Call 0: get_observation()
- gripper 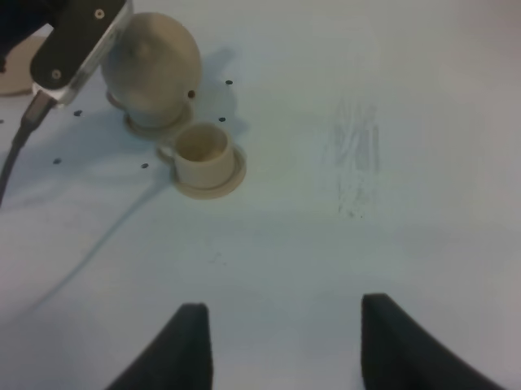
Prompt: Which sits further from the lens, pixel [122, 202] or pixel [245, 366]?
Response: Pixel [122, 202]

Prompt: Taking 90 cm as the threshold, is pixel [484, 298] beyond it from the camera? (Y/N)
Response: N

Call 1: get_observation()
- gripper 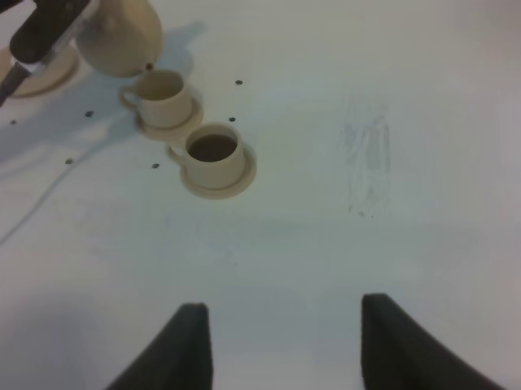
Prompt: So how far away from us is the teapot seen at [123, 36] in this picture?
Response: 45.7 cm

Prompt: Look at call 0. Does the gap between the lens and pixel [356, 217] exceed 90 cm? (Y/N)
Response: N

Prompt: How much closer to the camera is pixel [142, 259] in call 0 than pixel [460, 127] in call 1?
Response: 8.0 cm

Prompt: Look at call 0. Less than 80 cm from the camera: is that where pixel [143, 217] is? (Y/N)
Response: Y

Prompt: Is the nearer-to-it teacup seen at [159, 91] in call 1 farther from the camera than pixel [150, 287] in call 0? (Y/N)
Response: Y

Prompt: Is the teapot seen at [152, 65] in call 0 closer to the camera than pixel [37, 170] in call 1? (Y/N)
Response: Y

